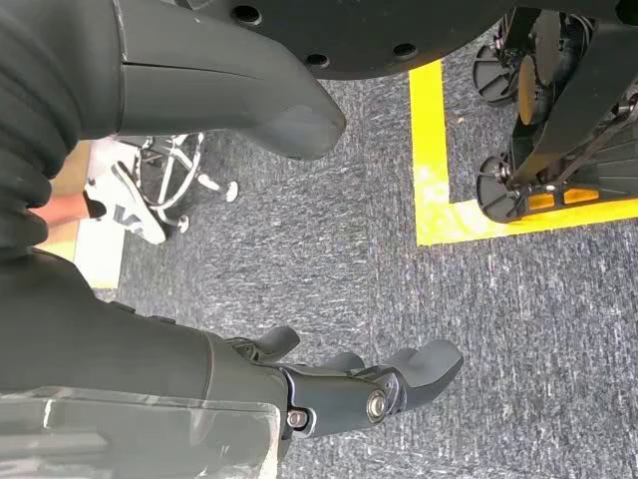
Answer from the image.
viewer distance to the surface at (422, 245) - 73 centimetres
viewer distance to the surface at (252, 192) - 103 centimetres
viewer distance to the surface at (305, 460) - 82 centimetres
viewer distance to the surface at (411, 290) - 74 centimetres
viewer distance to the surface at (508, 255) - 64 centimetres
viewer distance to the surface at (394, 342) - 74 centimetres
